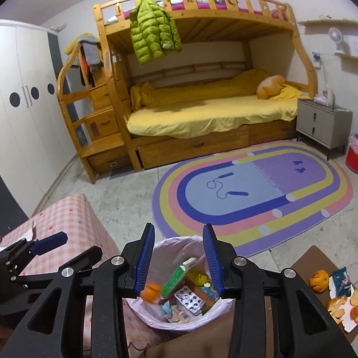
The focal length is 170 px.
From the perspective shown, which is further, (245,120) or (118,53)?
(118,53)

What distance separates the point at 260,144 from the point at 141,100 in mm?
1398

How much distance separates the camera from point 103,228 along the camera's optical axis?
0.617 metres

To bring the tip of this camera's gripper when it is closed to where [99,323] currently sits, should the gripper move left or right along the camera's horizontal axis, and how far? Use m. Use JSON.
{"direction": "left", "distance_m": 0.028}

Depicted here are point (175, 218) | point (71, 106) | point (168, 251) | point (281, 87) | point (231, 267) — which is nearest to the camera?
point (231, 267)

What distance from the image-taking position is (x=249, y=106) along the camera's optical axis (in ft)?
4.416

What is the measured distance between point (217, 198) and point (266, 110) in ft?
3.036

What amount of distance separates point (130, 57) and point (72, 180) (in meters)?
1.900

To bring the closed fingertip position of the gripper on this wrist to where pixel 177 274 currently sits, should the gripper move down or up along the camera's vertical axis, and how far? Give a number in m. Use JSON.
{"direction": "down", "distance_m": 0.224}

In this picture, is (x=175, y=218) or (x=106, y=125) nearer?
(x=175, y=218)

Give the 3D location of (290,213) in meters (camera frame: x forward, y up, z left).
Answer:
(0.735, -0.171, -0.583)

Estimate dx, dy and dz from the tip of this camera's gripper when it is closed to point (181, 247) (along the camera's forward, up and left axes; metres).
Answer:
(0.333, -0.152, -0.006)

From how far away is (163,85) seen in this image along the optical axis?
2.261m

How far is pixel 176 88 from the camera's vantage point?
2176 mm

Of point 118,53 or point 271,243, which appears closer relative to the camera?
point 271,243

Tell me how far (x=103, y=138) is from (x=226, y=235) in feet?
4.625

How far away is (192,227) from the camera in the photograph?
0.817 metres

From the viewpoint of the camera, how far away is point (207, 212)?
0.883 meters

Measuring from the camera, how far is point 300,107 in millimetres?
1139

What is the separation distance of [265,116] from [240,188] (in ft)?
2.421

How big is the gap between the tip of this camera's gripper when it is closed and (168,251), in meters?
0.374

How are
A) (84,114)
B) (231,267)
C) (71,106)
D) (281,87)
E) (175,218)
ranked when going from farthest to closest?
(84,114)
(71,106)
(281,87)
(175,218)
(231,267)

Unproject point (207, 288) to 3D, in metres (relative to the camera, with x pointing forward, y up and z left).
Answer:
(0.462, -0.353, -0.092)

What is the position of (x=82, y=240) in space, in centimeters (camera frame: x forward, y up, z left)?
(35.2, -14.8, 24.0)

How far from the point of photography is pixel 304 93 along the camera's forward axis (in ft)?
4.258

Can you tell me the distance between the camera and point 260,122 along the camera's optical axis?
126.1cm

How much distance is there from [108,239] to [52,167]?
158.1cm
